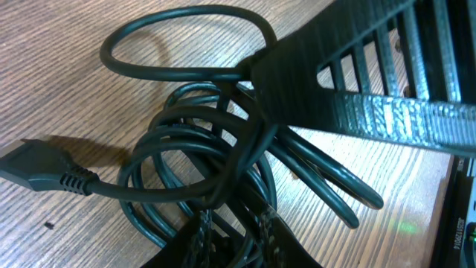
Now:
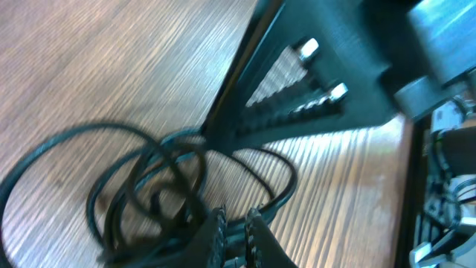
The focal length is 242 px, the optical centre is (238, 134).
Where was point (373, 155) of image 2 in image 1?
[403, 235]
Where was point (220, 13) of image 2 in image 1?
hidden
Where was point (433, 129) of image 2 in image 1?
[468, 221]
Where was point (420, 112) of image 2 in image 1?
moved
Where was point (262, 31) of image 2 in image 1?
moved
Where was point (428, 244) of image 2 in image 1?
out of view
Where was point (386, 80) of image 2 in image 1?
moved
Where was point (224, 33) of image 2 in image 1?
hidden
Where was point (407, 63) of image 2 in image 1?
moved
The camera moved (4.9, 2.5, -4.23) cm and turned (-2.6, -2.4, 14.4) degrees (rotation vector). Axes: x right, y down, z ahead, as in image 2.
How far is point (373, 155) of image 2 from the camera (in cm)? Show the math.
Match in image 1: (403, 235)
Lens distortion: small
Corrected for the turn = (403, 235) rotated by (2.6, 2.4, -14.4) degrees = (435, 180)
Shift in x = 435 − 373 = 62 px
Pixels from centre = 435 − 238 = 197 px
Depth = (focal length × move right − pixels from centre × move ahead) / shift = (242 × 4.9 − 197 × (-4.23)) / 62 = (1185.8 − (-833.31)) / 62 = 2019.11 / 62 = 32.6 cm
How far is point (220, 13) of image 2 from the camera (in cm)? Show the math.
Match in image 1: hidden, so can't triangulate
Estimated depth ≈ 26.1 cm
